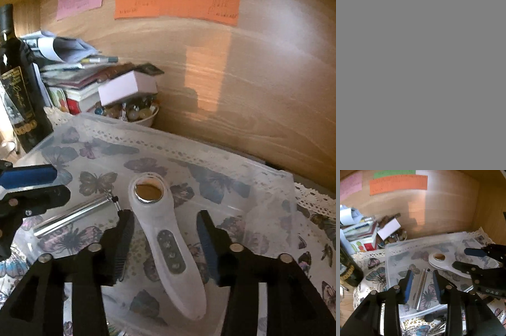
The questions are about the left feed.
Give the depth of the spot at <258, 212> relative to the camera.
I'd say 0.188 meters.
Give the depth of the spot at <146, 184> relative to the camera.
I'd say 0.161 meters.
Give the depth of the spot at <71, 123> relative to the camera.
I'd say 0.253 meters.
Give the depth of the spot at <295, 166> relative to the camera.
I'd say 0.257 meters.
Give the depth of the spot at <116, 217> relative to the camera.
I'd say 0.171 meters.
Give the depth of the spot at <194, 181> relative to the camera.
I'd say 0.217 meters.
